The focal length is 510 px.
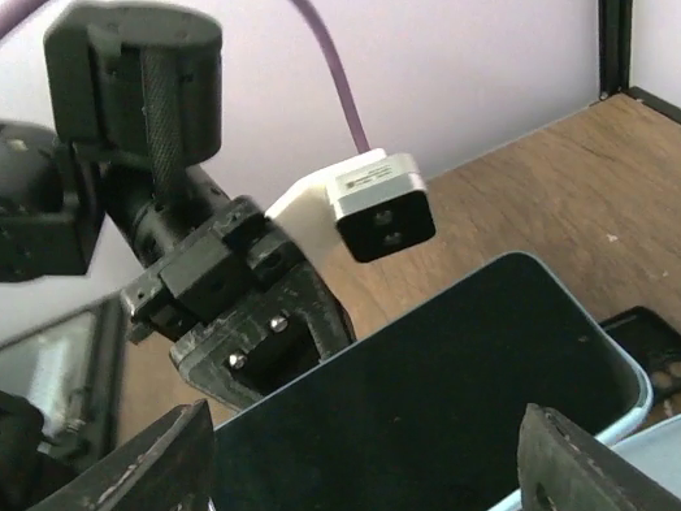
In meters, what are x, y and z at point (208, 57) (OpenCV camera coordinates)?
(-0.058, -0.088, 0.227)

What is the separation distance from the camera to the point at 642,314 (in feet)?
1.348

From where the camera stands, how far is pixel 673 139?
0.548 meters

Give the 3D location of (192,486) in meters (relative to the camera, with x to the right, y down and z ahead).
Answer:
(-0.025, 0.039, 0.086)

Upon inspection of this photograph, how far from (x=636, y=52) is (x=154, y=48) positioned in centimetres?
65.4

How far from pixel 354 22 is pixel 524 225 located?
0.297 metres

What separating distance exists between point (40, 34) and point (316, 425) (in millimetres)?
527

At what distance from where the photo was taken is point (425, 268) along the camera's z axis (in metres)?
0.543

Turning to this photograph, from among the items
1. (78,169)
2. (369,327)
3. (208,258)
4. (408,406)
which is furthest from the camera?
(369,327)

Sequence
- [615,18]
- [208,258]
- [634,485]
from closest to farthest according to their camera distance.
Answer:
[634,485] → [208,258] → [615,18]

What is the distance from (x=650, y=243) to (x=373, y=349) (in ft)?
1.306

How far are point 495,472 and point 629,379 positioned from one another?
55 mm

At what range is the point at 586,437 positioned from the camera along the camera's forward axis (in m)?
0.075

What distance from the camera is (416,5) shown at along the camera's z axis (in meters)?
0.579

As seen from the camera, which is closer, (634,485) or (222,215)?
(634,485)

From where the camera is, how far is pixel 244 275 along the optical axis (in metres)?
0.199

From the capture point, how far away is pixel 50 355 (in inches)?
26.29

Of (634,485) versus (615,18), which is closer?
(634,485)

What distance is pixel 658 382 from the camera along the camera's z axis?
371 mm

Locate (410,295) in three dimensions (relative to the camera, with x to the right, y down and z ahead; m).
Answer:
(0.072, 0.042, 0.523)

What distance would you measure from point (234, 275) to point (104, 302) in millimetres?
590

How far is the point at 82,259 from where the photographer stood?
10.04 inches

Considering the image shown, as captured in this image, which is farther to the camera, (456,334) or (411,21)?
(411,21)
